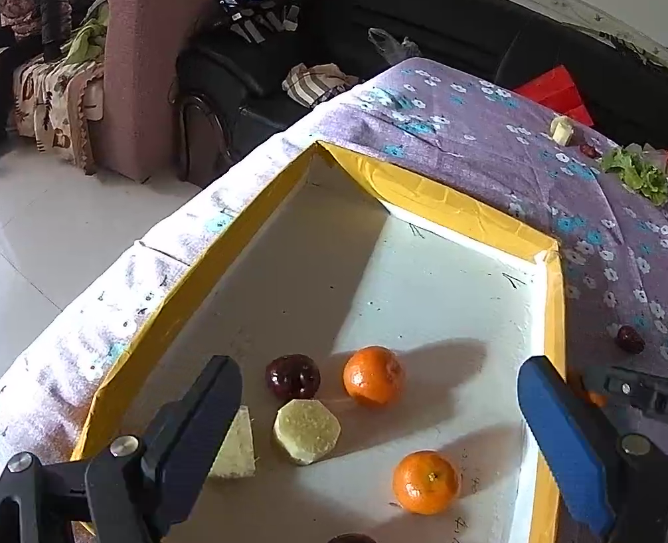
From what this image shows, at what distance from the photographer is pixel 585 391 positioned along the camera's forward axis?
238 millimetres

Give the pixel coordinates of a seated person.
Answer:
(18, 22)

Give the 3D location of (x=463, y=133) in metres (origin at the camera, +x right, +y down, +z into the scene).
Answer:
(0.166, -0.178, 0.488)

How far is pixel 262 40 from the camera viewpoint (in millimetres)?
1177

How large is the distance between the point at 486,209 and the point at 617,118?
139.2 cm

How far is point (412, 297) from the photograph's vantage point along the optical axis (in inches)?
11.47

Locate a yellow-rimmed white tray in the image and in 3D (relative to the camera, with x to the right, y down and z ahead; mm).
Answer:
(550, 308), at (160, 29, 274)

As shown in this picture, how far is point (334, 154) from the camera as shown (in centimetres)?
33.3

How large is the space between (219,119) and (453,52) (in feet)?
2.866

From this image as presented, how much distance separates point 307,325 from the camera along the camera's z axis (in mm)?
259

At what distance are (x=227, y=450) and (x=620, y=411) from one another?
0.280 meters

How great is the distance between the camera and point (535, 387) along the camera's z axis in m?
0.101

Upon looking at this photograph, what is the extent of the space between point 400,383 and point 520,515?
10.9 cm

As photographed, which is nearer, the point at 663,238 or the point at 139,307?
the point at 139,307

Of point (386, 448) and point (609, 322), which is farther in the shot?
point (609, 322)

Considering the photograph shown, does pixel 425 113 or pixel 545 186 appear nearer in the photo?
pixel 545 186

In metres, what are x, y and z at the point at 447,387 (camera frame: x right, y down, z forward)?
(0.071, 0.074, 0.246)

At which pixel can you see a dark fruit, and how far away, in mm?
[631,339], 285 mm

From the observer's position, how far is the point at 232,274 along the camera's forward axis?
0.270 m

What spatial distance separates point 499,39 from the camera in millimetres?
1228
